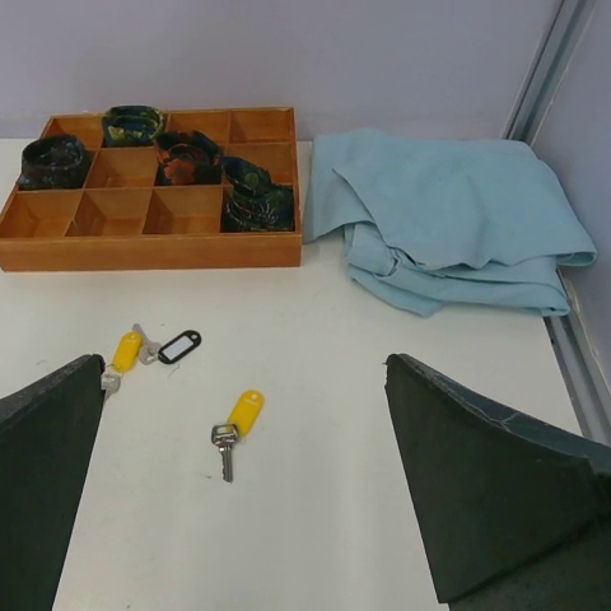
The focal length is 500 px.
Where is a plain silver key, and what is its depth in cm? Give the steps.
Position in the image: (223, 433)
Endpoints: (225, 424), (225, 480)
Size in the image = 480 - 424 = 56 px
Actual size ≈ 4.8 cm
Distance = focal length · actual size / size in the image = 500 · 4.8 / 56 = 42.9 cm
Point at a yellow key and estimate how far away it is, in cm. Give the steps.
Position in the image: (248, 406)
Endpoints: (237, 428), (256, 391)
Size in the image = √((256 - 237)² + (428 - 391)²) = 42 px
Actual size ≈ 3.9 cm
Distance = focal length · actual size / size in the image = 500 · 3.9 / 42 = 46.4 cm
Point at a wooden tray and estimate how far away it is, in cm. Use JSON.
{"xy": [125, 222], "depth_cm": 61.2}
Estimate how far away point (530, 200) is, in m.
0.540
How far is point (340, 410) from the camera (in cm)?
44.6
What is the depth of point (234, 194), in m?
0.544
